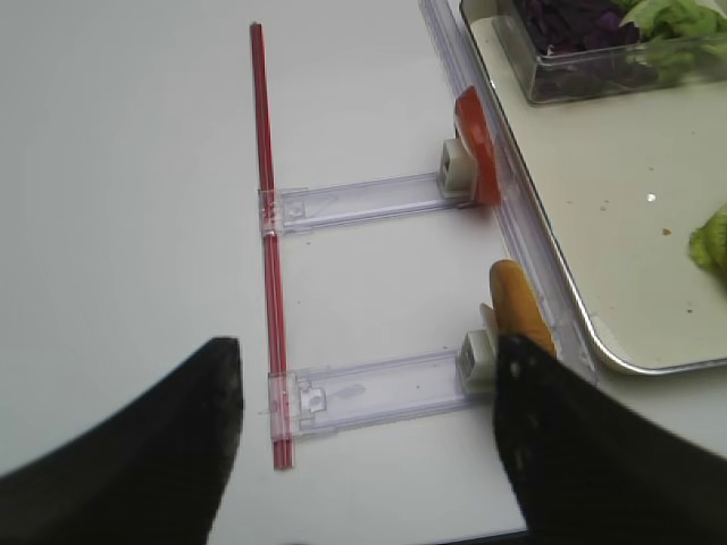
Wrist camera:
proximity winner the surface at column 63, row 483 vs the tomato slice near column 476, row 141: The surface at column 63, row 483
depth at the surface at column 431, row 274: 37.3 cm
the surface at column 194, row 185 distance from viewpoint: 42.3 cm
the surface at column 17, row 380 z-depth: 34.5 cm
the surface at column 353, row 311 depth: 36.0 cm
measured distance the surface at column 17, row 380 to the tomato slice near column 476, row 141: 32.2 cm
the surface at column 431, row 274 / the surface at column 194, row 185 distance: 19.2 cm
